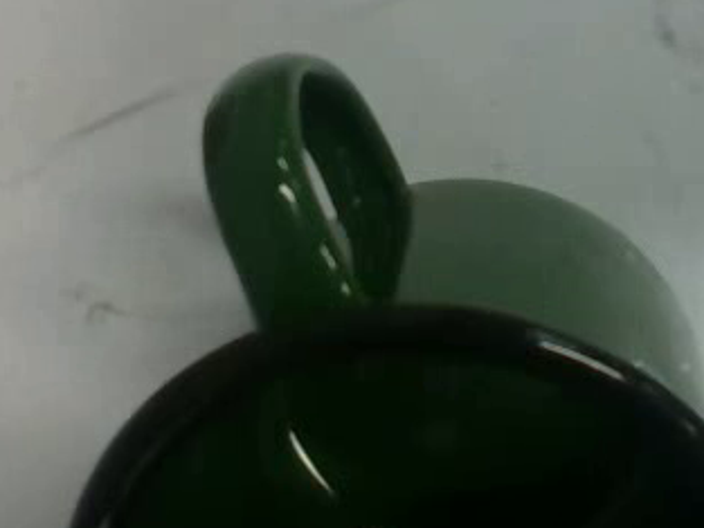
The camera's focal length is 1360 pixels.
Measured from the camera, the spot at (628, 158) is 25cm away.
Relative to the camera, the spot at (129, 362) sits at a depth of 27cm.
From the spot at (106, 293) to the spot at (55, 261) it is 1cm.
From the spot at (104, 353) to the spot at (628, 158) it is 11cm.
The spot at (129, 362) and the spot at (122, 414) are 1cm apart.
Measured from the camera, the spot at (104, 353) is 27cm away.
